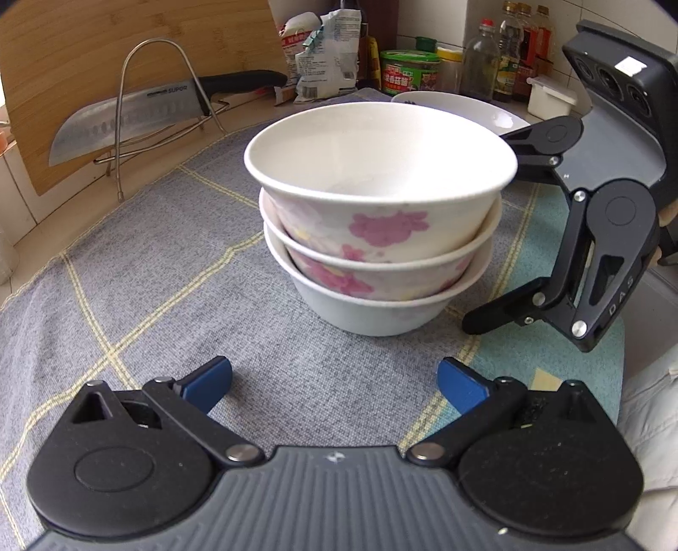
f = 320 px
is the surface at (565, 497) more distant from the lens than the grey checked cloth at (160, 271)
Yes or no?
No.
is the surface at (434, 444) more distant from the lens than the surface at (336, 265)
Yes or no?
No.
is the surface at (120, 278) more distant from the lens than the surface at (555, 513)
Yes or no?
Yes.
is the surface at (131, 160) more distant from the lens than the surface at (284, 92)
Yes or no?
No.
